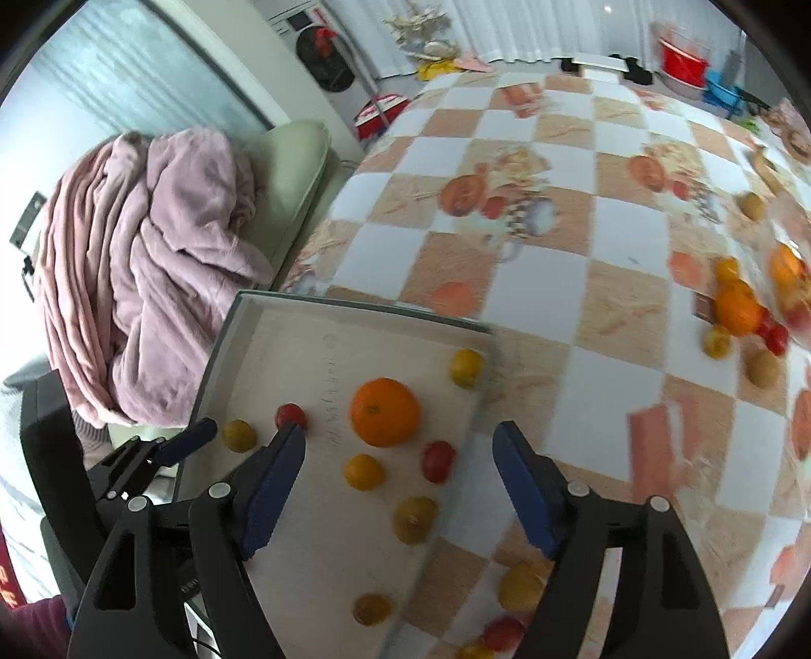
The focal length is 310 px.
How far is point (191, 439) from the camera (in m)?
0.18
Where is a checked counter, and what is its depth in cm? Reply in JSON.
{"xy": [532, 284], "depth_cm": 18.6}
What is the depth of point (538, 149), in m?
0.22
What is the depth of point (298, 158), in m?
0.58
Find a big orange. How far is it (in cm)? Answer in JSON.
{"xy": [385, 412], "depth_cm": 15.7}
